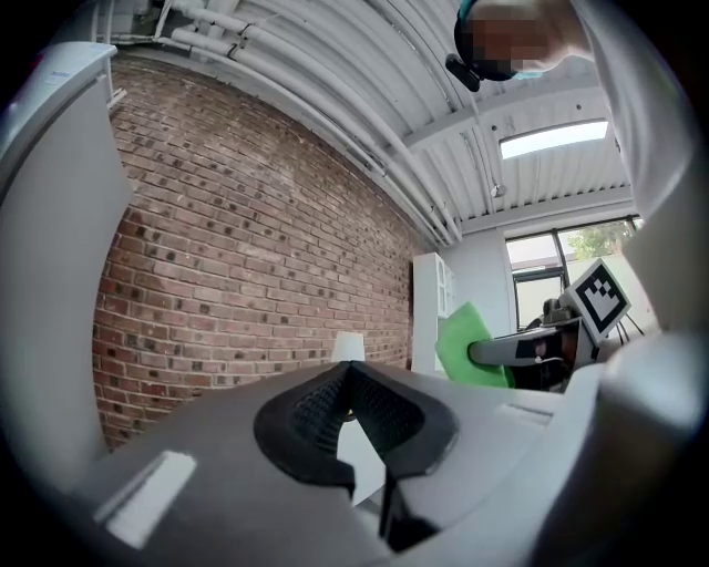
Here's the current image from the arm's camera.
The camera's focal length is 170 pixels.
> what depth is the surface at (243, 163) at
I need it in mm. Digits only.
689
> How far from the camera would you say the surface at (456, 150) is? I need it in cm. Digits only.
142
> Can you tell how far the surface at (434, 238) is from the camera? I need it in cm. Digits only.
281
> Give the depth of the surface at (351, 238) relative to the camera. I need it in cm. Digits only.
122
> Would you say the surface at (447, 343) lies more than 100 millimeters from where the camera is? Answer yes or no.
yes
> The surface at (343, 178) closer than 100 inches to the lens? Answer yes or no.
yes
